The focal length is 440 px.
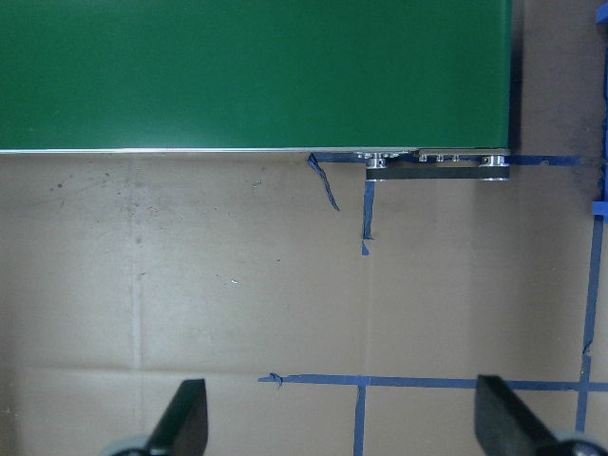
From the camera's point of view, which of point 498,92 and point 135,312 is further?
point 135,312

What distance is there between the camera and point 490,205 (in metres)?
0.457

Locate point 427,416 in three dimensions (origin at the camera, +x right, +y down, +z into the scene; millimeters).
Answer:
(133, 205, 480)

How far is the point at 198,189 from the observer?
46.6 cm

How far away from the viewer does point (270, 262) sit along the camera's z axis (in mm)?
471

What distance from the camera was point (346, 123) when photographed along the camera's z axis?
0.385 metres

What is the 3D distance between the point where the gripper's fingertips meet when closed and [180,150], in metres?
0.292

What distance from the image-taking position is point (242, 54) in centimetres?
38.5

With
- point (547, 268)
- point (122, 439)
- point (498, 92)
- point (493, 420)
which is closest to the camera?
point (493, 420)

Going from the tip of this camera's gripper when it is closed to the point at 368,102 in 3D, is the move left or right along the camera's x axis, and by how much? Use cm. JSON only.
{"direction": "right", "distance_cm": 4.2}

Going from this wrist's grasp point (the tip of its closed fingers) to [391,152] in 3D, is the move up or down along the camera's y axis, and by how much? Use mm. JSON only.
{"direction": "up", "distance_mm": 125}

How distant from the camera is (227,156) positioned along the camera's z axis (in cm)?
46.1

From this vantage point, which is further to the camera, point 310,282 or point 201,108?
point 310,282

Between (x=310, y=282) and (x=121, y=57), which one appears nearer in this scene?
(x=121, y=57)

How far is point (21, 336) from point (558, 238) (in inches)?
23.16

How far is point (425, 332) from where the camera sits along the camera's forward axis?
0.472 metres

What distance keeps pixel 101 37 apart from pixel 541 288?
0.492 metres

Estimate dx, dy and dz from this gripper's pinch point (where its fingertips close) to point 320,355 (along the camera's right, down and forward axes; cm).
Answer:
(0.4, 8.1, 31.8)

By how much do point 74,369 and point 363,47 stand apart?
1.478 ft

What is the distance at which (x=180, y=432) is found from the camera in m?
0.117

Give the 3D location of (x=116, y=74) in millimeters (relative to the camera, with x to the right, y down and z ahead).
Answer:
(-168, -136, 390)

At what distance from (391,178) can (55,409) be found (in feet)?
1.470

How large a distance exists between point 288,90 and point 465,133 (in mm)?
159

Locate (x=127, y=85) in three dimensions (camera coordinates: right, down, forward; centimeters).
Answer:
(-15.7, -12.6, 39.0)

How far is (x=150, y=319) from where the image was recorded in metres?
0.481

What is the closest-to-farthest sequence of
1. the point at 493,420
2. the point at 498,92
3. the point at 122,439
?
1. the point at 493,420
2. the point at 498,92
3. the point at 122,439

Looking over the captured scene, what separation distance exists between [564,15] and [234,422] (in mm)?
546
